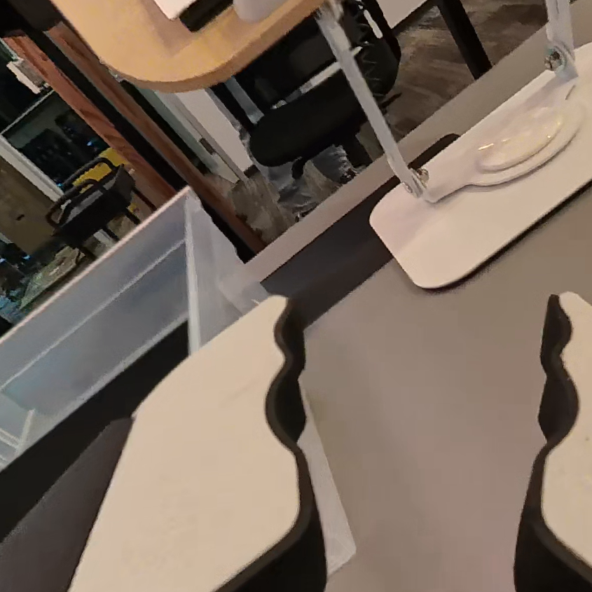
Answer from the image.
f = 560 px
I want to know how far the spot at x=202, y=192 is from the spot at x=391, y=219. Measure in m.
2.349 meters
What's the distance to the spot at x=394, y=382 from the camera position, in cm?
29.0 centimeters
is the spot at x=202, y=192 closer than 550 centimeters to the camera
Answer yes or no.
yes
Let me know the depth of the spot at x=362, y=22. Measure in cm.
195.9 centimeters
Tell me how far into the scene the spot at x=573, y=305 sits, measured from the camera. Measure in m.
0.108 meters
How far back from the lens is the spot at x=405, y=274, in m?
0.359 meters
